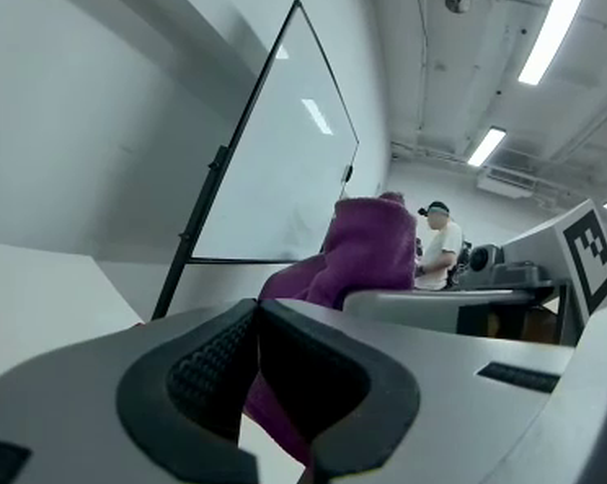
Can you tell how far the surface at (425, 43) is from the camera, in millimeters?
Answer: 1817 mm
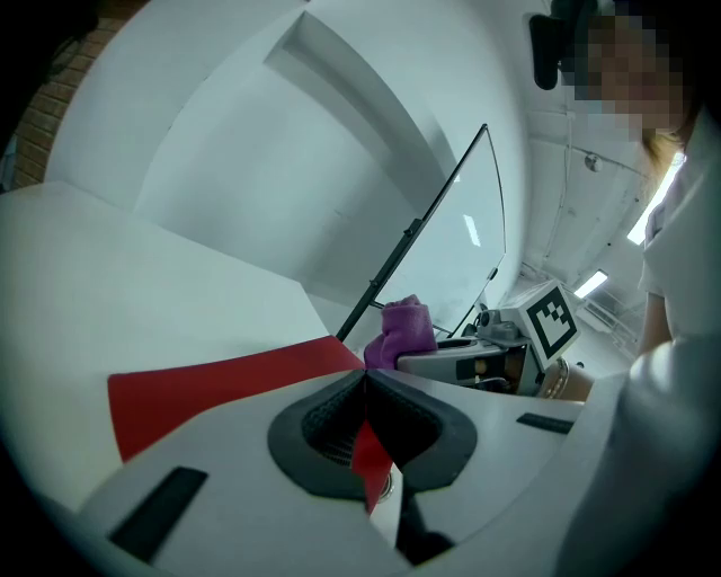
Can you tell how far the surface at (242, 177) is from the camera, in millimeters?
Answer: 430 mm
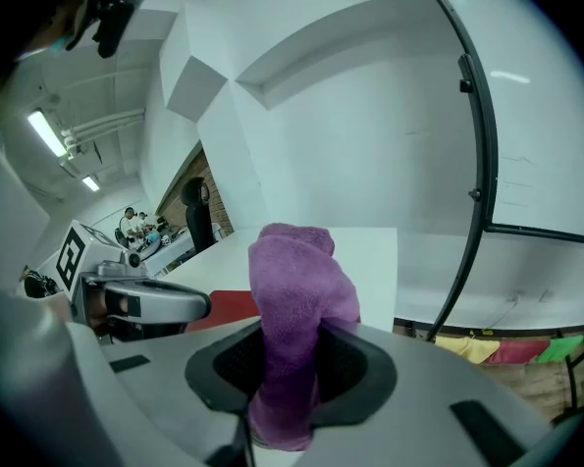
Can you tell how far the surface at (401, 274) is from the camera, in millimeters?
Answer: 610 mm
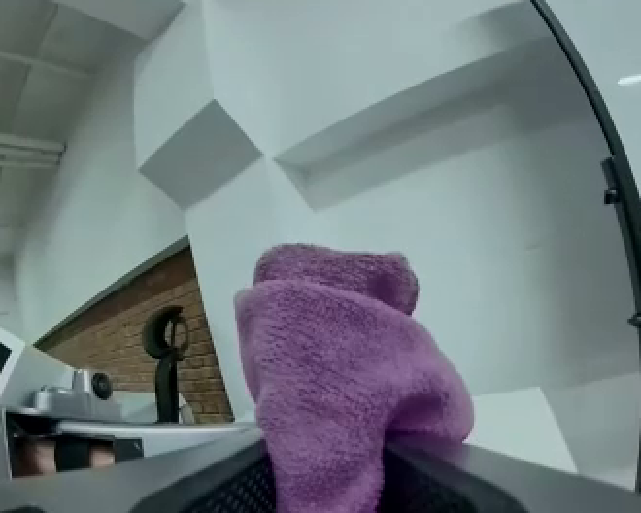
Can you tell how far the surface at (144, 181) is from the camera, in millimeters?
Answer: 1240 mm
